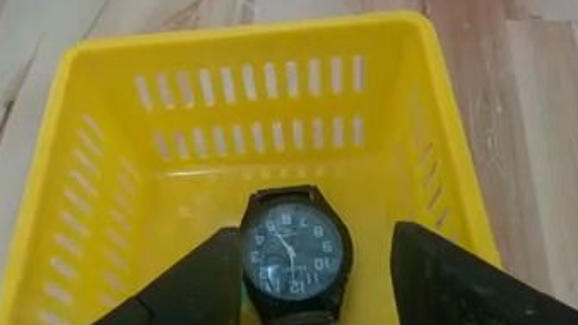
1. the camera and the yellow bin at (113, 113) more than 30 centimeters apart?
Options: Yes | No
No
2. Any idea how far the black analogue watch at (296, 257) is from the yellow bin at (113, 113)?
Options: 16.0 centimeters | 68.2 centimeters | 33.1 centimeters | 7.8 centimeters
7.8 centimeters
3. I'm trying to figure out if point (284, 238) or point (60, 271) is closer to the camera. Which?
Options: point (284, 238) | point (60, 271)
point (60, 271)
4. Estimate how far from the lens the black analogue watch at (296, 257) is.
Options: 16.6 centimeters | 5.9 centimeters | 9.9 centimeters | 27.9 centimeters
16.6 centimeters
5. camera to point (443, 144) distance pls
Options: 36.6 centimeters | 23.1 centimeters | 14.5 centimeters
14.5 centimeters
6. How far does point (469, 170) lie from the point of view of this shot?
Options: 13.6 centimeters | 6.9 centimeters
13.6 centimeters
